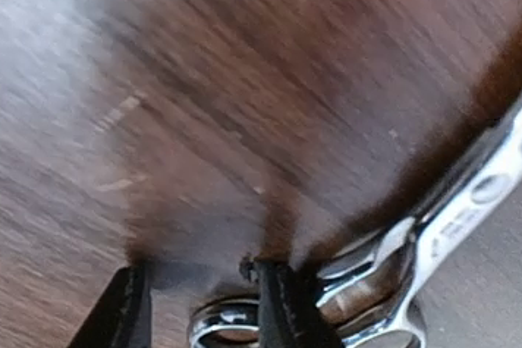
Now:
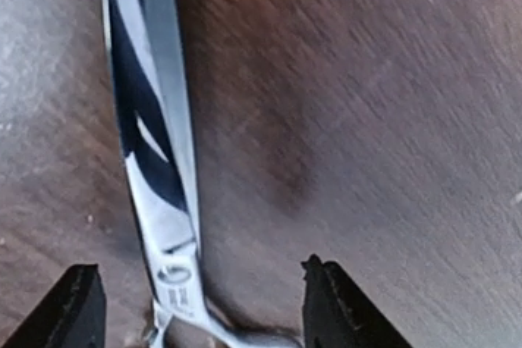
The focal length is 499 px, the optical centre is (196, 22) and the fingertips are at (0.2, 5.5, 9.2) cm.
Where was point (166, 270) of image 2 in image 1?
[482, 182]
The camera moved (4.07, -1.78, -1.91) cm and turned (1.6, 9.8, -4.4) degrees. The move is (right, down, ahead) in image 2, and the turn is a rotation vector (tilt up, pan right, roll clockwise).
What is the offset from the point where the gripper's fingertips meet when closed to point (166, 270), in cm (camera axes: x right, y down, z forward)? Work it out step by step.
In image 1: (482, 182)
Lens distortion: too large to triangulate
Estimated depth ≈ 9.5 cm
Right of the camera ≈ -0.6 cm
Down from the camera ≈ 5.2 cm
Offset = (right, down, depth) − fingertips = (-0.6, 5.2, 9.5) − (0.2, 5.5, 9.2) = (-0.8, -0.3, 0.3) cm
Would the fingertips close on that exact spot? yes
